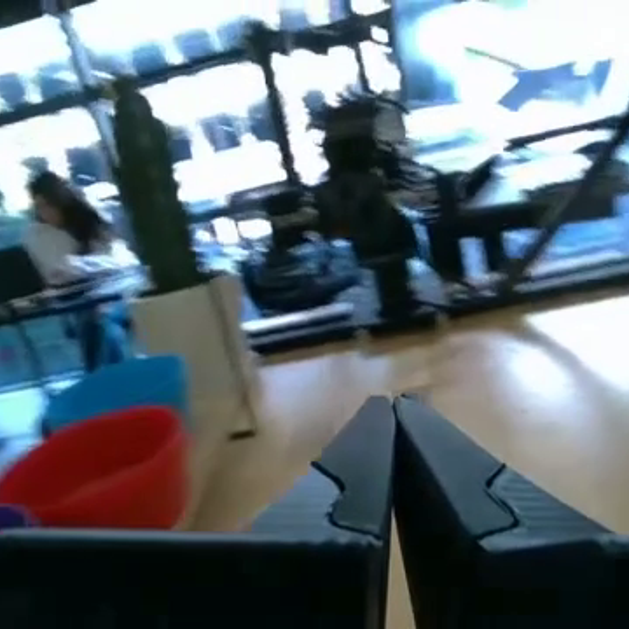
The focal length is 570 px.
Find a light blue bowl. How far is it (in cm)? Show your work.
Location: (138, 381)
Edges: (56, 395), (187, 391)
Size in pixels = sqrt((187 - 56)^2 + (395 - 391)^2) = 131 px
Physical size: about 11.9 cm
Distance from the camera = focal length * physical size / size in pixels = 570 * 11.9 / 131 = 51.8 cm
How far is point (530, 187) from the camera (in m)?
1.20
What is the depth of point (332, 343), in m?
0.80
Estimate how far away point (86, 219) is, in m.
2.94
